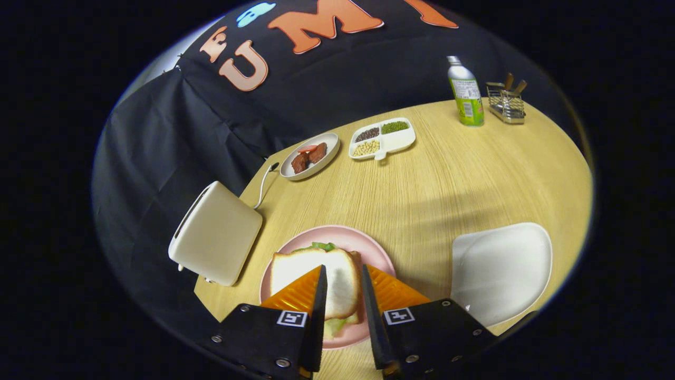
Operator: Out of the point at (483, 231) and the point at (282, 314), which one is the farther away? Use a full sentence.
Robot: In terms of distance to the camera, between the point at (483, 231) and the point at (282, 314) the larger belongs to the point at (483, 231).
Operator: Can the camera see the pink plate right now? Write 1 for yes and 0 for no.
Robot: 1
